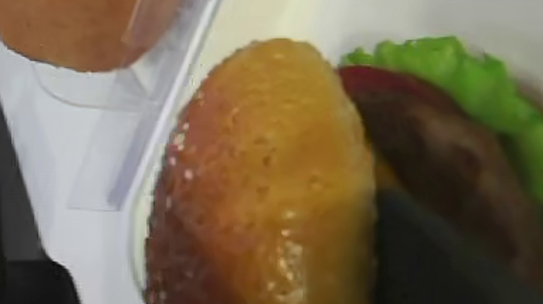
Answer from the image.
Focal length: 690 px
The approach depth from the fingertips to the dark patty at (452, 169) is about 0.027 m.
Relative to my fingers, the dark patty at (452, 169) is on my right.
